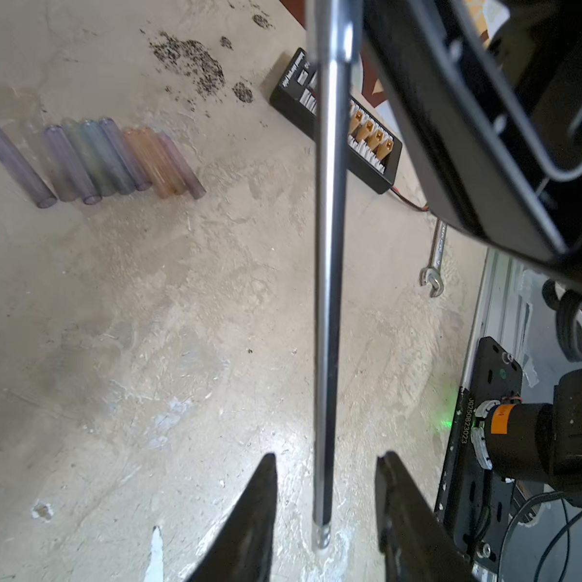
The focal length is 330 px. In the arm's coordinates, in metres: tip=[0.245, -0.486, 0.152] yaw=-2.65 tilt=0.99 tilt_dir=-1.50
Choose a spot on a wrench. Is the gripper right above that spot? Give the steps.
Wrench: pixel (430, 277)
Going straight down, the gripper lands at: (214, 453)
Error right in the picture ≈ 0.208 m
Error up in the picture ≈ 0.157 m
Picture right, in the arm's axes = (cos(yaw), sin(yaw)) = (cos(-2.65), sin(-2.65)) = (-0.882, -0.472)
Picture up, in the arm's axes = (-sin(yaw), cos(yaw)) = (0.472, -0.882)
Move = error right * picture right + error up * picture up = 0.208 * (-0.882, -0.472) + 0.157 * (0.472, -0.882) = (-0.109, -0.237) m
New position = tip + move = (0.245, -0.486) + (-0.109, -0.237) = (0.136, -0.723) m
Length of the move = sqrt((-0.109)^2 + (-0.237)^2) = 0.261 m
Lined up (within 0.02 m)? 0.261 >= 0.02, so no
